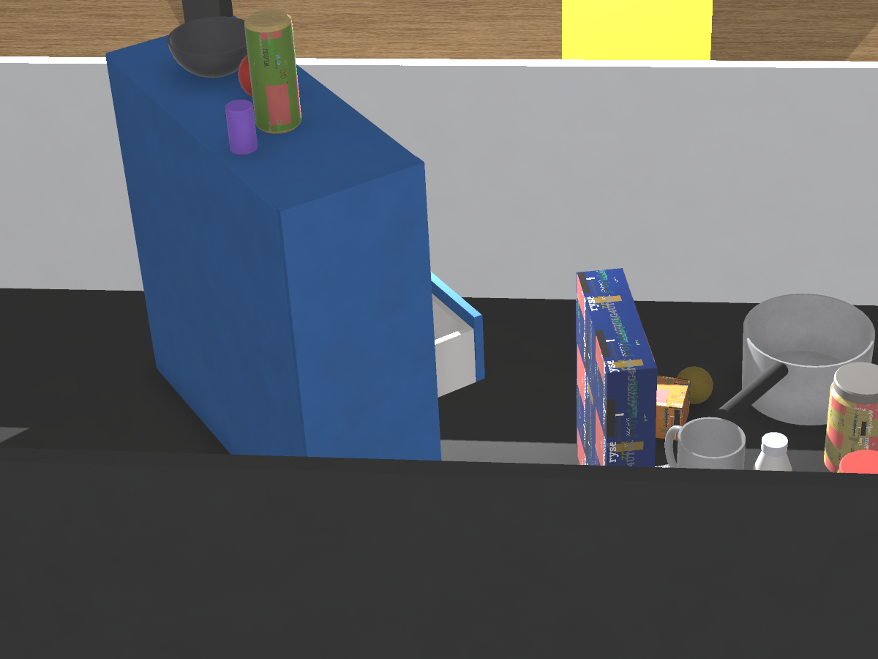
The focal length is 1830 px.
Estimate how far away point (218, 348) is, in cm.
229.0
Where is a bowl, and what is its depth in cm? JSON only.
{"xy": [209, 45], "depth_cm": 226.9}
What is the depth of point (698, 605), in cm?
165.7
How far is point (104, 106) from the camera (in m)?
2.626
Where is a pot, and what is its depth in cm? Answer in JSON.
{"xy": [801, 343], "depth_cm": 251.1}
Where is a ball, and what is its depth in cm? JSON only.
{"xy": [697, 384], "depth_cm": 240.5}
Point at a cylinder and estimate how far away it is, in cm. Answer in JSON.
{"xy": [241, 127], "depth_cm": 204.3}
